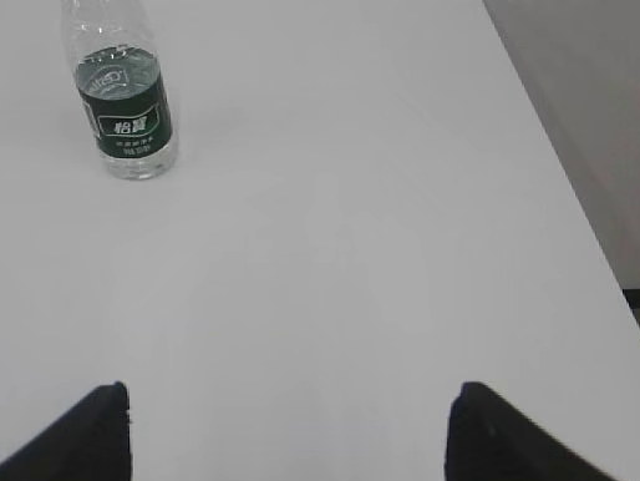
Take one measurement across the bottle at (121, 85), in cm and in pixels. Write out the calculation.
True size: about 5.6 cm
Opposite edges: (80, 95), (161, 76)
Apparent size = sqrt((161 - 80)^2 + (95 - 76)^2) = 83 px
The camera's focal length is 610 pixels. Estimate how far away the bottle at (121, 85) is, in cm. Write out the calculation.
Depth = focal length * true size / apparent size = 610 * 5.6 / 83 = 41.2 cm
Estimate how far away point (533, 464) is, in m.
0.085
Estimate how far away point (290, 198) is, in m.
0.468
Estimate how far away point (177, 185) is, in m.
0.473
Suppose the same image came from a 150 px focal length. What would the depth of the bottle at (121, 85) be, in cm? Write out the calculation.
Depth = focal length * true size / apparent size = 150 * 5.6 / 83 = 10.1 cm
